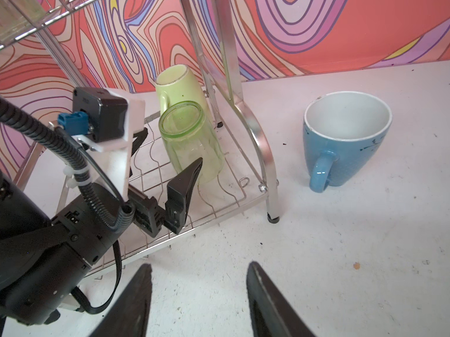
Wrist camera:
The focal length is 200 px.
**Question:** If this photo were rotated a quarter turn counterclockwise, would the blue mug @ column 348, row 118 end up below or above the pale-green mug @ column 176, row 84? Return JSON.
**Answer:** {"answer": "above"}

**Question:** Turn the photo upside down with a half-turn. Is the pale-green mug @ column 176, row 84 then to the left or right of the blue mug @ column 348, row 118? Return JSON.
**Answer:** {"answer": "right"}

